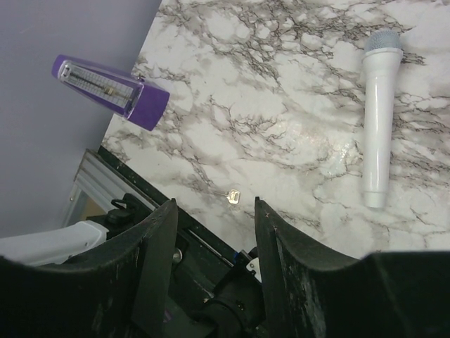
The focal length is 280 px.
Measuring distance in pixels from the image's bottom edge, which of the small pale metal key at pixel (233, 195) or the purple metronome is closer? the small pale metal key
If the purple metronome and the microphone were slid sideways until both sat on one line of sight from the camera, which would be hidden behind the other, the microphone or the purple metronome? the purple metronome
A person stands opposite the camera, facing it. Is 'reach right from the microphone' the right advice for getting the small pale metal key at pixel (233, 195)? yes
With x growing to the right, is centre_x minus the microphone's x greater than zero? no
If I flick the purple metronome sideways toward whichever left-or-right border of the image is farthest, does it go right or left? right
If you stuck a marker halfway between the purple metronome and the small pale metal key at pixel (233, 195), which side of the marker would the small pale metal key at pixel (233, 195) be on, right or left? right
